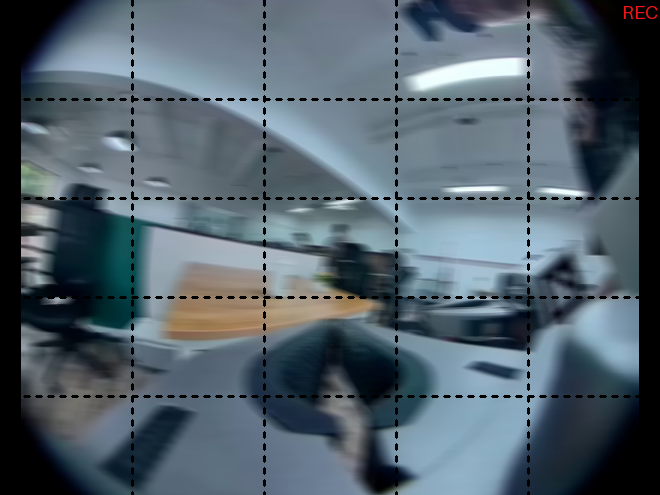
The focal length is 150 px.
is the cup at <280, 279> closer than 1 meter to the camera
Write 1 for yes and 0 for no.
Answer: 1
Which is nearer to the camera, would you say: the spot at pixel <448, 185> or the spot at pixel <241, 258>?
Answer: the spot at pixel <241, 258>
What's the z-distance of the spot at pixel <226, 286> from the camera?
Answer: 0.68 meters
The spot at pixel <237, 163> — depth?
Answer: 4.64 meters
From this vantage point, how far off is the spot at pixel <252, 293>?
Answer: 0.68 meters
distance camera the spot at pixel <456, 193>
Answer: 3.48 meters
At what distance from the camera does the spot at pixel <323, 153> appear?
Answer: 1.89 meters
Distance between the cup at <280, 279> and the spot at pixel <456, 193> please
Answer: 5.05 meters
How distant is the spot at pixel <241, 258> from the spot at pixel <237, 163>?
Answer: 5.28 meters
